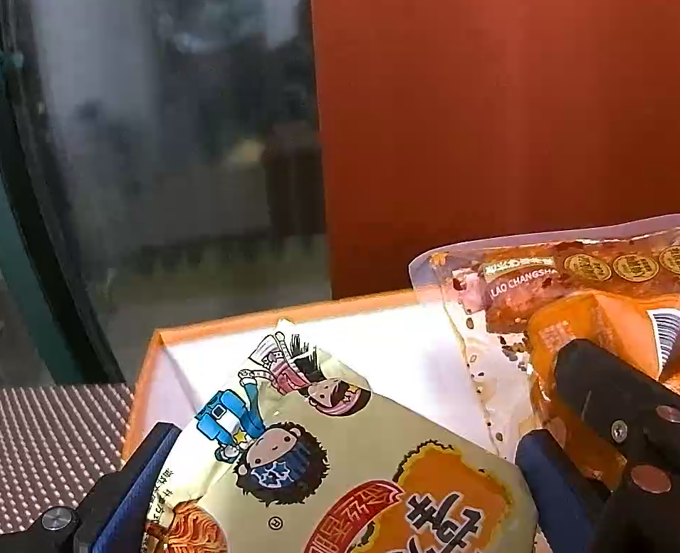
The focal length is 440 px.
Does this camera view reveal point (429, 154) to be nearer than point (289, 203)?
Yes

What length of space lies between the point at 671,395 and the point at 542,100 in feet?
1.003

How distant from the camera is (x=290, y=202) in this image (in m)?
0.567

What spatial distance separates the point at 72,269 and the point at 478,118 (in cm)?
57.7

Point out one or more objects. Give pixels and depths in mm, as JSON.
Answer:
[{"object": "gold noodle packet", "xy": [347, 546], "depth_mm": 78}]

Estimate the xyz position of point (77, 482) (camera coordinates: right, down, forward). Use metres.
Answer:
(-0.225, 0.169, 0.295)

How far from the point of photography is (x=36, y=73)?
1.444ft

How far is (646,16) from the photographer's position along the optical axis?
266 millimetres

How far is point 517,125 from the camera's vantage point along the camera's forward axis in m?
0.325

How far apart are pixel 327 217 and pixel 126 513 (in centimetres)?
30.7

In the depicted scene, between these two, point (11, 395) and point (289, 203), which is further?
point (289, 203)

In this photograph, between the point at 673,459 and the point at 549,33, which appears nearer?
the point at 673,459

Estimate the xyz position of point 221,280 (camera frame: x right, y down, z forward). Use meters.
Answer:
(-0.170, 0.004, 0.622)

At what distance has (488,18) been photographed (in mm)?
277

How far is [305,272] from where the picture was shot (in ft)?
2.043

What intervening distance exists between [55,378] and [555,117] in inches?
29.17

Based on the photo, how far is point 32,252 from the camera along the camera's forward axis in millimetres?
494

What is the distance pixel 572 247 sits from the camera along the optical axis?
13.4cm
